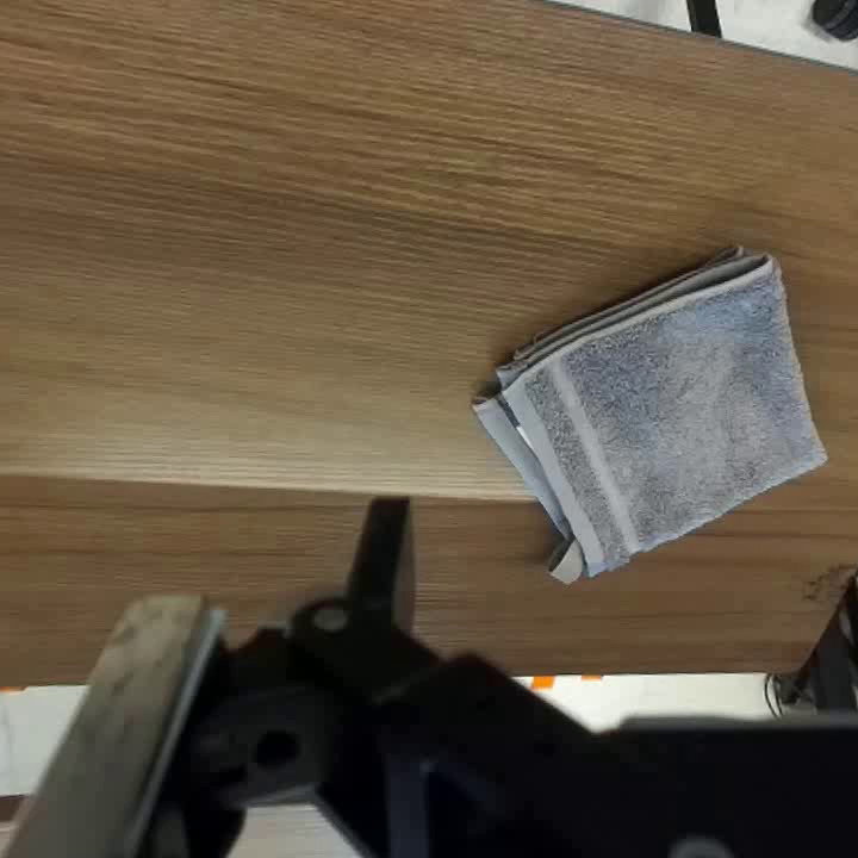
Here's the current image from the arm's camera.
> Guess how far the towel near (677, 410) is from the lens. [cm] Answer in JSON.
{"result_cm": 52.0}
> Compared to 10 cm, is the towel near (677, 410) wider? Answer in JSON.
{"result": true}
